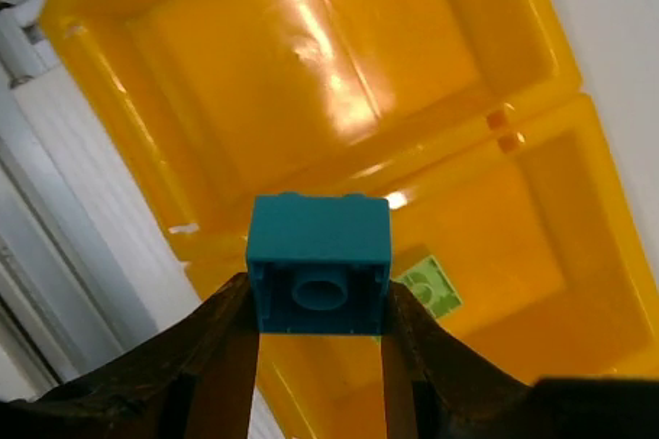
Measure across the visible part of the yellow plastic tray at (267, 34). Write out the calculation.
True span ~ 17.7 cm
Edge pixels: (165, 233), (577, 73)
Apparent span = sqrt((577 - 165)**2 + (233 - 73)**2) = 442 px
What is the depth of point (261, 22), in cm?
26.3
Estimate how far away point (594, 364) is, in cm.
23.9
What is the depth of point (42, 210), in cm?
29.8
